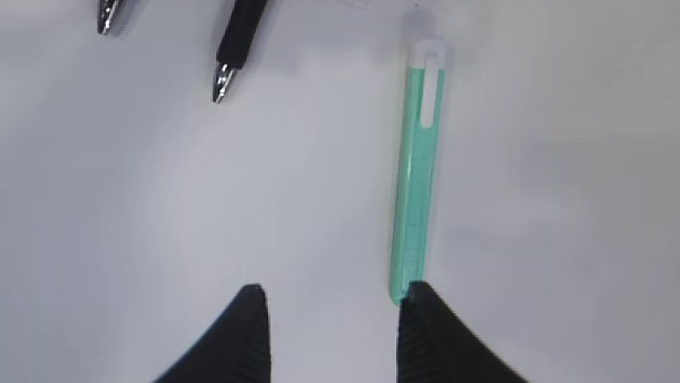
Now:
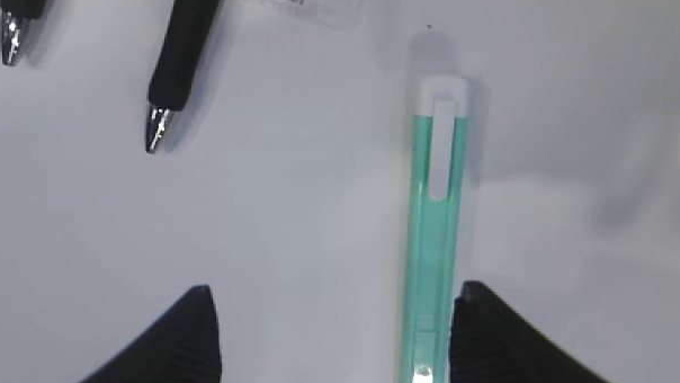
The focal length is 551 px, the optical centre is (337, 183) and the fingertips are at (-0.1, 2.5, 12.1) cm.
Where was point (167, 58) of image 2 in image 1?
[233, 26]
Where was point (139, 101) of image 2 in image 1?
[205, 62]
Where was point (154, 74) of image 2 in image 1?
[223, 39]
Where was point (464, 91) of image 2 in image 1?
[444, 50]
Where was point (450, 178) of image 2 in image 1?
[434, 112]
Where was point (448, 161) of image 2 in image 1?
[433, 100]
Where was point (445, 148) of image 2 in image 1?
[432, 91]
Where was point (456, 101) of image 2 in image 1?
[440, 57]
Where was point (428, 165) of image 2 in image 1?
[420, 103]
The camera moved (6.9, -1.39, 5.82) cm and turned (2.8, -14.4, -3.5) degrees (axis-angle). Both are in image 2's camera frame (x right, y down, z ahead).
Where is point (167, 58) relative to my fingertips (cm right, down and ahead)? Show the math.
In image 1: (233, 26)
Lens distortion: small
Corrected for the turn = (233, 26) rotated by (-2.8, 14.4, 3.5) degrees = (382, 55)
Disparity in x = 382 - 167 = 215 px
Pixels from centre = 382 - 337 = 45 px
Depth = (focal length * move right - pixels from centre * move ahead) / disparity = (551 * 6.9 - 45 * 5.82) / 215 = (3801.9 - 261.9) / 215 = 3540 / 215 = 16.5 cm
Right of the camera = (x - centre x) * depth / focal length = (167 - 337) * 16.5 / 551 = -5.1 cm
Down from the camera = (y - centre y) * depth / focal length = (58 - 183) * 16.5 / 551 = -3.7 cm
Offset = (right, down, depth) - fingertips = (-5.1, -3.7, 16.5) - (-0.1, 2.5, 12.1) = (-5.0, -6.2, 4.4) cm
Between the fingers? no
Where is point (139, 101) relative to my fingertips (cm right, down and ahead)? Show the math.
In image 1: (205, 62)
Lens distortion: small
Corrected for the turn = (205, 62) rotated by (-2.8, 14.4, 3.5) degrees = (353, 89)
Disparity in x = 353 - 139 = 214 px
Pixels from centre = 353 - 337 = 16 px
Depth = (focal length * move right - pixels from centre * move ahead) / disparity = (551 * 6.9 - 16 * 5.82) / 214 = (3801.9 - 93.12) / 214 = 3708.78 / 214 = 17.3 cm
Right of the camera = (x - centre x) * depth / focal length = (139 - 337) * 17.3 / 551 = -6.2 cm
Down from the camera = (y - centre y) * depth / focal length = (101 - 183) * 17.3 / 551 = -2.6 cm
Offset = (right, down, depth) - fingertips = (-6.2, -2.6, 17.3) - (-0.1, 2.5, 12.1) = (-6.1, -5.1, 5.2) cm
Between the fingers? no
